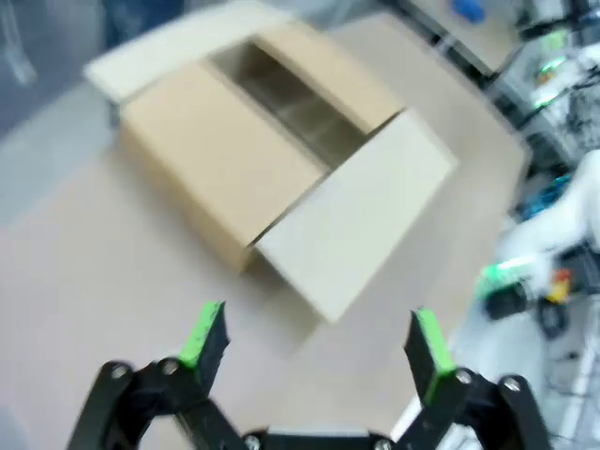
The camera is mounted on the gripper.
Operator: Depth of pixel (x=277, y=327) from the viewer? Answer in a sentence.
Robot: The distance between the camera and pixel (x=277, y=327) comes out to 43.6 cm.
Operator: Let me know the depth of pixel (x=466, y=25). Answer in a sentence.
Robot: In this image, the depth of pixel (x=466, y=25) is roughly 139.7 cm.
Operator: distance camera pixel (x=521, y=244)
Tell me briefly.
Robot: In camera coordinates, pixel (x=521, y=244) has a depth of 72.5 cm.
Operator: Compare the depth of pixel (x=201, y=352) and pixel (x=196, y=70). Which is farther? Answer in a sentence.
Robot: Out of pixel (x=201, y=352) and pixel (x=196, y=70), the one further from the camera is pixel (x=196, y=70).
